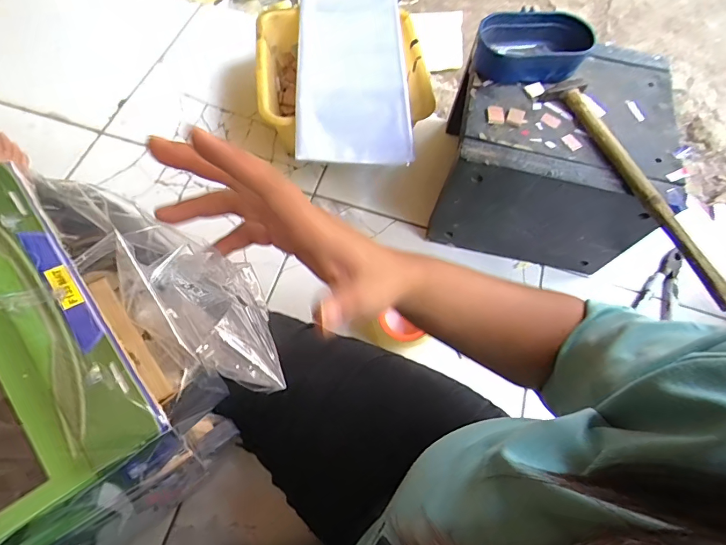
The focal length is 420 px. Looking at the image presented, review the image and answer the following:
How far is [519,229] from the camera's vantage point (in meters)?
0.63

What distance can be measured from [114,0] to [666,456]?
119.9 centimetres

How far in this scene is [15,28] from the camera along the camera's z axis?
2.804ft

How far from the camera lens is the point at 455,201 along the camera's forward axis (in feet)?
1.92

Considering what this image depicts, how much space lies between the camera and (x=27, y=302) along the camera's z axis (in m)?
0.15

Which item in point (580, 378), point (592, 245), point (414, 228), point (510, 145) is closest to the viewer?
point (580, 378)

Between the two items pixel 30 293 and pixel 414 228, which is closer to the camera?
pixel 30 293

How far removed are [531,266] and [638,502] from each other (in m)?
0.54

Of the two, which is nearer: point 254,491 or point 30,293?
point 30,293

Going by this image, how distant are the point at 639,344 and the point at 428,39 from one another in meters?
1.01

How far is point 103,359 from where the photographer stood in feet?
0.50

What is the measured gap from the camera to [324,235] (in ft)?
0.73

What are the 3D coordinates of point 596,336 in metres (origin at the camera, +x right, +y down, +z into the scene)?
(0.162, 0.045, 0.291)

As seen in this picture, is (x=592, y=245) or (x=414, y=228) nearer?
(x=592, y=245)

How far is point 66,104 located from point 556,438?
94.0cm

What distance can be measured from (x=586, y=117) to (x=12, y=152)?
82.6 centimetres

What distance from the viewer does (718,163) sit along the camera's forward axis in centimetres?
96.5

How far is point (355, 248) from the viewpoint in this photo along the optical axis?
9.13 inches

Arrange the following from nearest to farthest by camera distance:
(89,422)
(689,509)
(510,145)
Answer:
(89,422)
(689,509)
(510,145)

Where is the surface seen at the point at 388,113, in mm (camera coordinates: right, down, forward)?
(38, -235, 620)

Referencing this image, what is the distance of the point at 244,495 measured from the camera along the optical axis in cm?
53.3

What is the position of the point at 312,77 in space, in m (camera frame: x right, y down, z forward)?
(-0.078, -0.301, 0.648)

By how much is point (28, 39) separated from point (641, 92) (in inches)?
43.98
